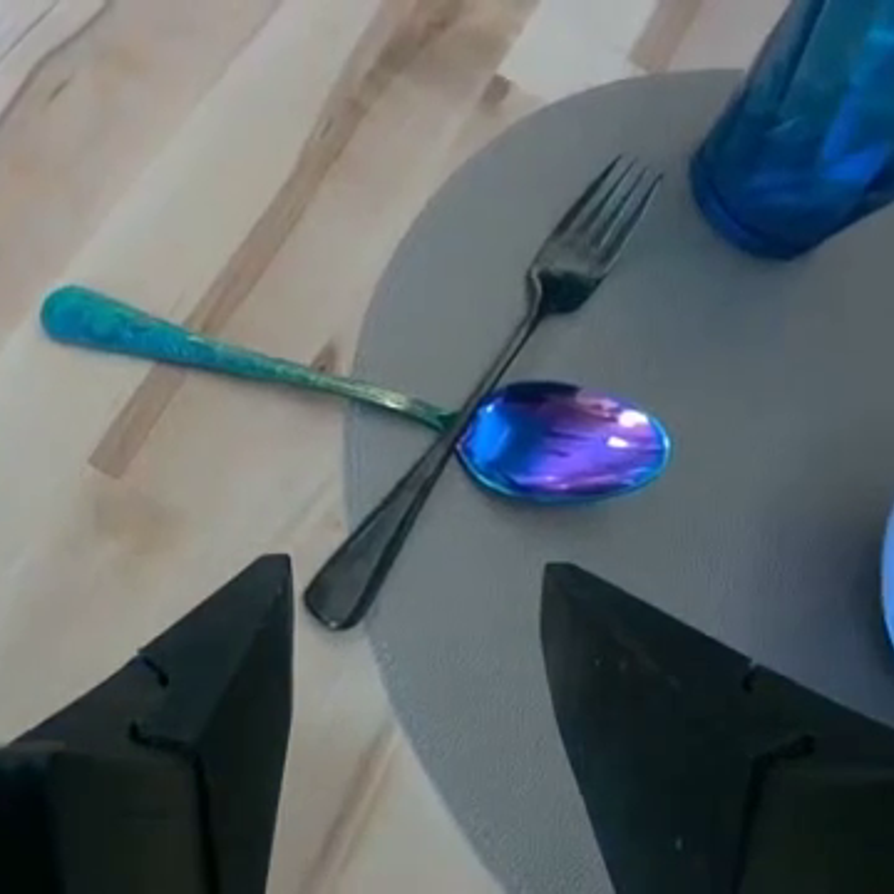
Suppose the blue faceted plastic cup stays put and the gripper edges right from the camera's view. Does the gap between them shrink?
A) yes
B) no
=> A) yes
Which side of the gripper, left or right, faces away from the blue faceted plastic cup in the camera image?
A) right
B) left
=> B) left
